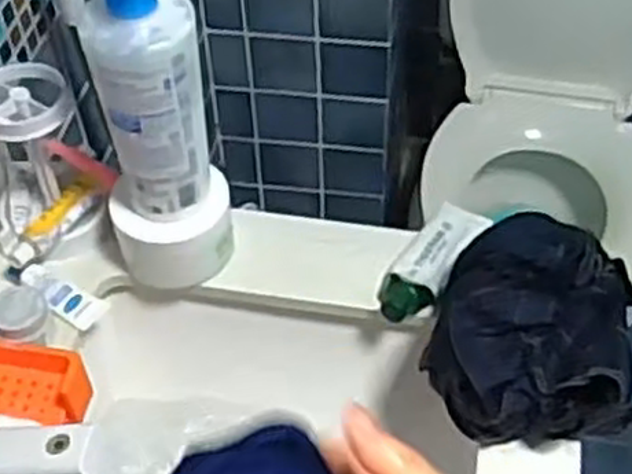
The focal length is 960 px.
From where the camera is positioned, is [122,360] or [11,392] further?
[122,360]

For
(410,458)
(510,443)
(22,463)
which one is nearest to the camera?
(410,458)

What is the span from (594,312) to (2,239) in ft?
1.476

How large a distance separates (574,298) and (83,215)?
0.370 metres

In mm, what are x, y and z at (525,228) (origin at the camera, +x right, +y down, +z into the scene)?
(147, -6, 671)

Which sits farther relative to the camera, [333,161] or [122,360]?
[333,161]

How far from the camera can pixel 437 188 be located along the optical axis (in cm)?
142.2

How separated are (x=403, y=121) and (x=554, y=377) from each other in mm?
1344

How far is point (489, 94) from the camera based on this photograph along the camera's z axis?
1.532 metres

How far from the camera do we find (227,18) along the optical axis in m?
1.327

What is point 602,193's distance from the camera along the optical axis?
144.0 cm

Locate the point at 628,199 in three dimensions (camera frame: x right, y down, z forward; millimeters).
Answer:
(462, -55, 1415)

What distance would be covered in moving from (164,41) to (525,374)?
1.000ft

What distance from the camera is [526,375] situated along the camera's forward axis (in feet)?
1.984

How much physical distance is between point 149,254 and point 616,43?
981mm

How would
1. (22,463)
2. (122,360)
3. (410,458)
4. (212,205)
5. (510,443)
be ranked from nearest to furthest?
(410,458)
(22,463)
(510,443)
(212,205)
(122,360)

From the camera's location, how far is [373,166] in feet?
4.872

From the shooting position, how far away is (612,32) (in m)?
1.441

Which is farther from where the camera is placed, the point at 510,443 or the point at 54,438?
the point at 510,443

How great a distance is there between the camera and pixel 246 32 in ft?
4.377

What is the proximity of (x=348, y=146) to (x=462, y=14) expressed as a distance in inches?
10.48

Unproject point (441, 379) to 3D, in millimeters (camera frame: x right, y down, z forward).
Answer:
(81, 92, 618)

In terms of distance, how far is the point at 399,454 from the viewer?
0.373 m
